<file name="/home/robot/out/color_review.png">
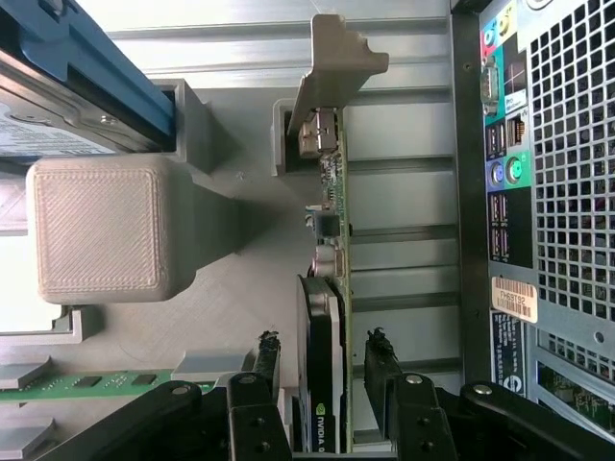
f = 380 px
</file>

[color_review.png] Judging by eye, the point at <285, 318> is 21.6 cm from the camera.
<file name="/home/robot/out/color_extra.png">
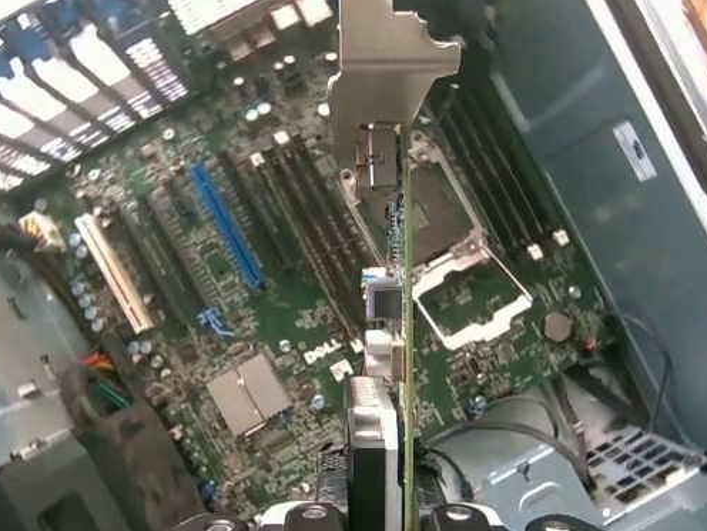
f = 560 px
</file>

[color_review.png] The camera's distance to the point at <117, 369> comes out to 21.1 cm.
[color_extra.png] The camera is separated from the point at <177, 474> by 33.7 cm.
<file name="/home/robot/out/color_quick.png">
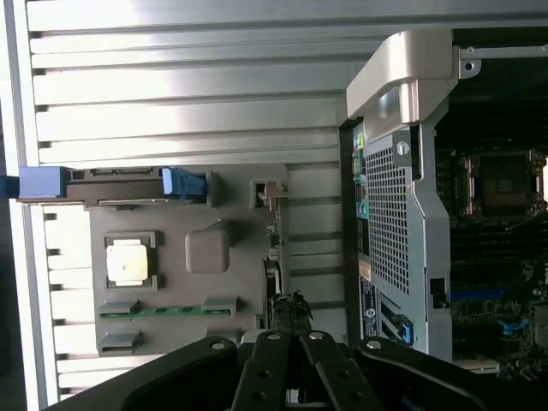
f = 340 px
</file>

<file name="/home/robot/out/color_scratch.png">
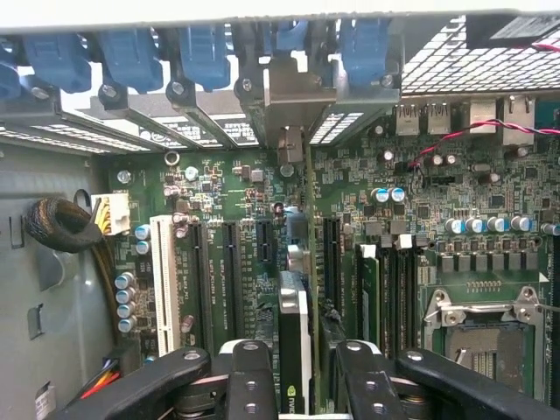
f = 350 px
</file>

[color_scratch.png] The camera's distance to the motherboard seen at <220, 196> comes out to 21.3 cm.
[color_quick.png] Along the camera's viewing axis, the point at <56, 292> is 37.8 cm out.
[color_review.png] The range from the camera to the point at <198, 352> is 21.3 cm.
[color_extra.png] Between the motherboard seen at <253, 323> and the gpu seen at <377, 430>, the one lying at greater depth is the motherboard.
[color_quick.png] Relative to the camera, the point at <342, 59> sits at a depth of 37.3 cm.
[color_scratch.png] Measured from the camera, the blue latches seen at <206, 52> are 8.7 cm away.
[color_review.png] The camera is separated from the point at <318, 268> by 14.9 cm.
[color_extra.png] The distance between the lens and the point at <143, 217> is 38.5 cm.
